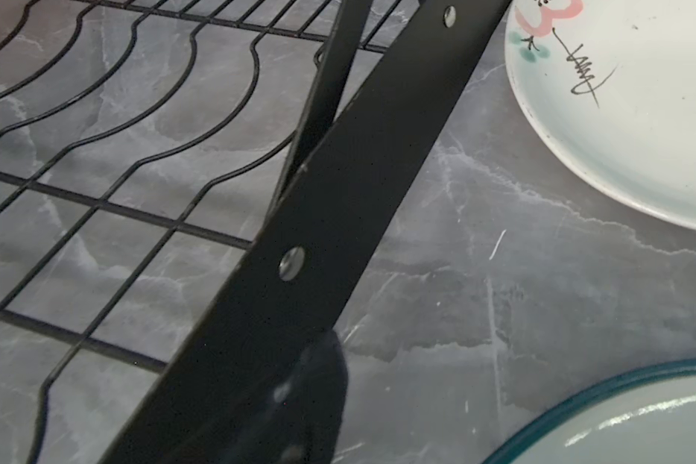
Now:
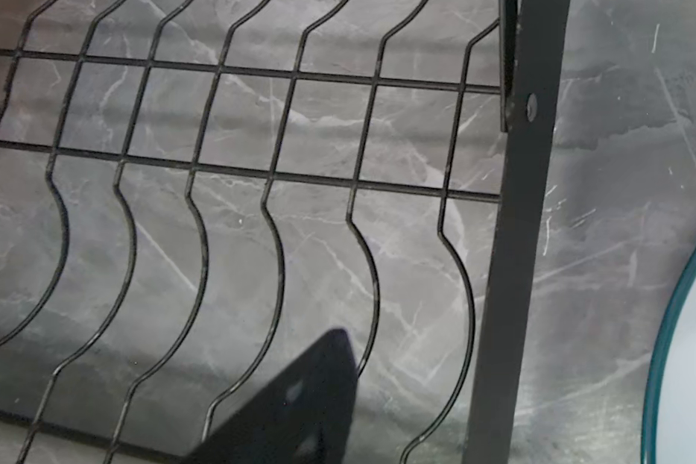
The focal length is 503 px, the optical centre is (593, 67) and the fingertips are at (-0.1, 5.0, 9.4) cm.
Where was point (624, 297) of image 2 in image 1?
out of view
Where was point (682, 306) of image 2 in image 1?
out of view
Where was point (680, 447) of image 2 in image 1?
out of view
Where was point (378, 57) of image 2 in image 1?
[191, 203]
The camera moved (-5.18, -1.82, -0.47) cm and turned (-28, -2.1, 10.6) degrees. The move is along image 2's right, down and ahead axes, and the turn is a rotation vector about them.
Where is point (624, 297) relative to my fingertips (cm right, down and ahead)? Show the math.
Same point in image 1: out of view, so can't triangulate
Depth ~ 18.5 cm
Right of the camera ~ 1.1 cm
Down from the camera ~ 7.9 cm
From the fingertips = (right, down, depth) - fingertips = (1.1, 7.9, 18.5) - (-0.1, 5.0, 9.4) = (1.2, 2.9, 9.1) cm
Would the fingertips close on that exact spot? no
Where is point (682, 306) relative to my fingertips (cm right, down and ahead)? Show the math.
Same point in image 1: out of view, so can't triangulate
Depth ~ 16.1 cm
Right of the camera ~ 2.8 cm
Down from the camera ~ 7.2 cm
From the fingertips = (right, down, depth) - fingertips = (2.8, 7.2, 16.1) - (-0.1, 5.0, 9.4) = (2.9, 2.2, 6.7) cm
Would the fingertips close on that exact spot? no
